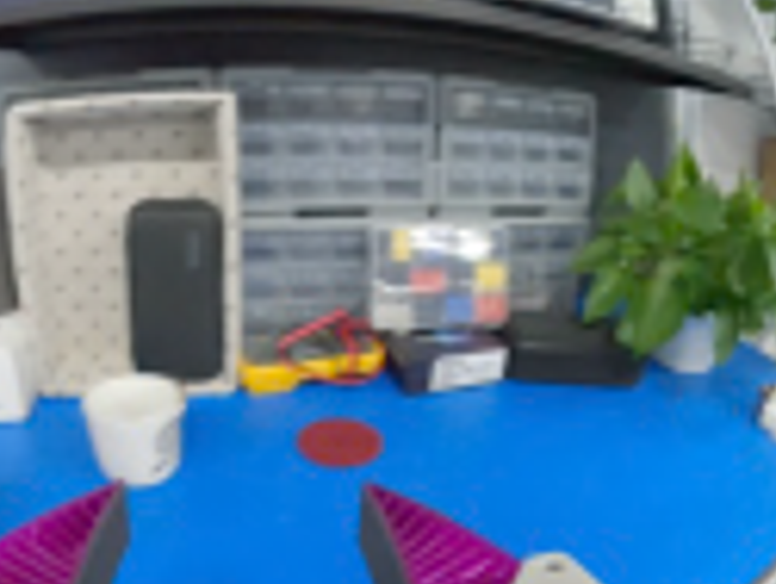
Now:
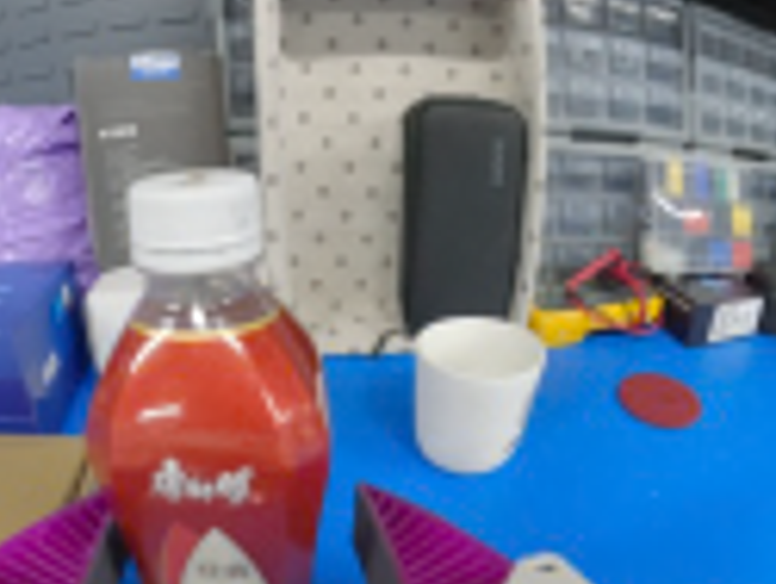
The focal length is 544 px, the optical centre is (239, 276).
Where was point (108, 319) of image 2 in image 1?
out of view
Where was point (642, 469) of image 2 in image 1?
[282, 497]
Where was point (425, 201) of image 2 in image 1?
[136, 283]
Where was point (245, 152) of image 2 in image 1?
hidden
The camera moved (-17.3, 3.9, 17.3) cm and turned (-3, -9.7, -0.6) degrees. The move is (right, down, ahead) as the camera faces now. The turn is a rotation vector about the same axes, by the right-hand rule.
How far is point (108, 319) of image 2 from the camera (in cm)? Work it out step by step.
In image 1: out of view, so can't triangulate
Depth ≈ 44.2 cm
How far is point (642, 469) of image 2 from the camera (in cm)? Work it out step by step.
In image 1: (282, 497)
Lens distortion: too large to triangulate
Depth ≈ 28.7 cm
